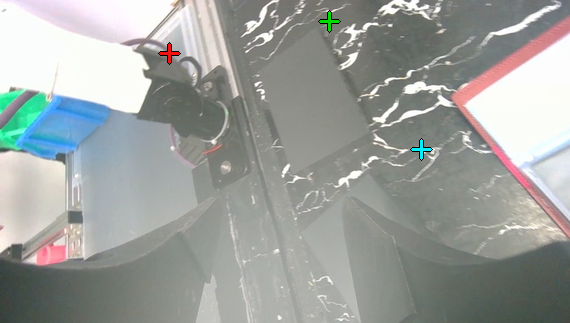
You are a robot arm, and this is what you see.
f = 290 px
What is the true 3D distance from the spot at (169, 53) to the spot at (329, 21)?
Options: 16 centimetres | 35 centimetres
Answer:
35 centimetres
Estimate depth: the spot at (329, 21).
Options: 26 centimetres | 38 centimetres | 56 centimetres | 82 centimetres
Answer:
38 centimetres
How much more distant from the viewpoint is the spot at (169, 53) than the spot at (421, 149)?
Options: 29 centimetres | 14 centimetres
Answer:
29 centimetres
